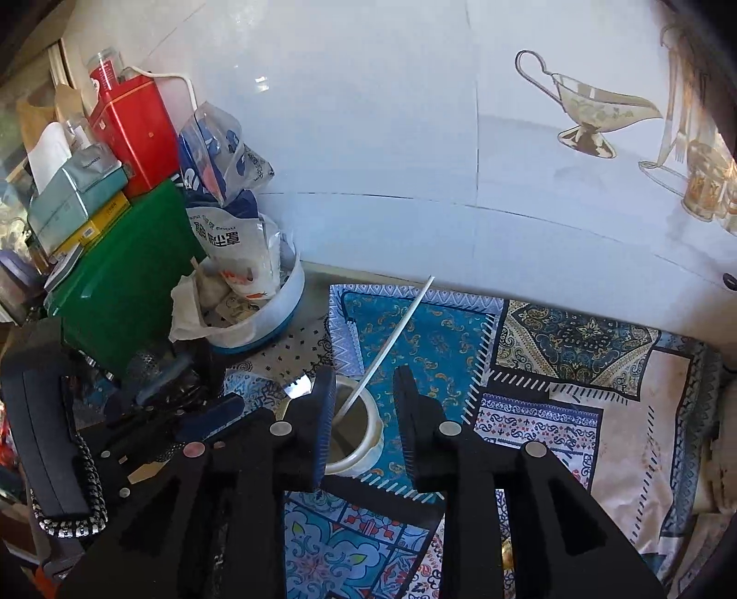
Q1. For the spot at column 266, row 101 and the spot at column 455, row 400, whose distance to the camera is larger? Tell me briefly.
A1. Farther: the spot at column 455, row 400

Q2. Is the spot at column 397, row 445 more distant from the camera than 13 centimetres?
A2. Yep

Q3. Depth to the spot at column 380, row 146, please. Answer in a sentence.
A3. The depth is 24.8 centimetres.

Q4. So which is further, the spot at column 537, row 496 or the spot at column 417, row 406? Answer in a sentence.
A4. That would be the spot at column 417, row 406.

Q5. Compute the depth of the spot at column 337, row 220 in camera coordinates. Tell me briefly.
A5. Estimated at 34.9 centimetres.

Q6. Estimate the real-world distance between the spot at column 337, row 220 and the spot at column 537, row 496. Tell me briefly.
A6. About 34.5 centimetres.

Q7. Measure the straight-line distance from the spot at column 266, row 101 to the spot at column 455, row 400. Tell me briefly.
A7. roughly 40.2 centimetres

